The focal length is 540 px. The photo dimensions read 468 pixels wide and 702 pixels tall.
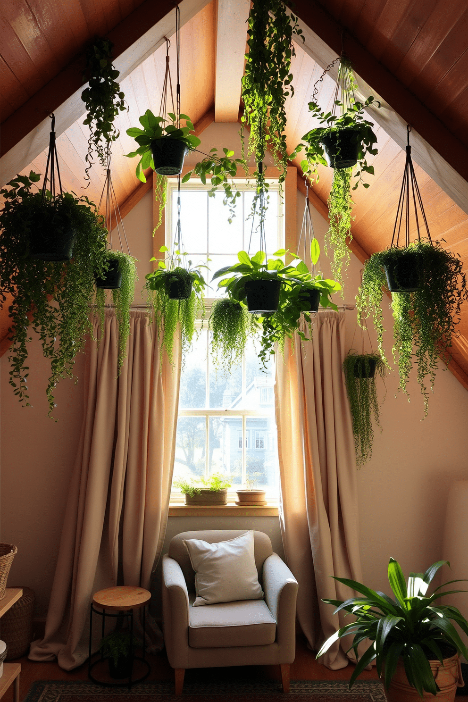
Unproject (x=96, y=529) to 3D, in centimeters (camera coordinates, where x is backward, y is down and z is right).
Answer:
(-375, 123, -95)

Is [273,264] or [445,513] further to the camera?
[445,513]

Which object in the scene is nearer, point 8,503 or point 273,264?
point 273,264

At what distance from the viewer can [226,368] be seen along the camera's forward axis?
440cm

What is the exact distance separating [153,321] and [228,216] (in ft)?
3.70

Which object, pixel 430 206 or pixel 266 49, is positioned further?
pixel 430 206

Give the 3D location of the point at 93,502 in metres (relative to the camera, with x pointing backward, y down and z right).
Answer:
(-3.76, 1.05, -0.97)

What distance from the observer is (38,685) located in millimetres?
3283

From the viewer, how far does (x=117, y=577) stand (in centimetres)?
384

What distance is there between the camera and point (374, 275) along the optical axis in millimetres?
2629

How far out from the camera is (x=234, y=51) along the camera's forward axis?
3430 mm

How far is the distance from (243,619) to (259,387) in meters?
1.74

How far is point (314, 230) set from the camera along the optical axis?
4.31m

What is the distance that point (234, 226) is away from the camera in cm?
452

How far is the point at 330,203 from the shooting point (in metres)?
2.54

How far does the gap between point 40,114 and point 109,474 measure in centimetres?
252

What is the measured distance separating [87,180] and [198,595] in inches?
111

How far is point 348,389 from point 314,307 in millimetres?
1411

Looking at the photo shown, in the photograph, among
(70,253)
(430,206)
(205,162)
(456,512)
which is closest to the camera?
(70,253)

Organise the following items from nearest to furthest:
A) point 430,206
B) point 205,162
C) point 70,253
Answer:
point 70,253
point 205,162
point 430,206

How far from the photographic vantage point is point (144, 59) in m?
2.67

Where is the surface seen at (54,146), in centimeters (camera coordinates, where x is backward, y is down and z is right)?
(-200, -76, -66)

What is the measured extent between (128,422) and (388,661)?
2.31 m
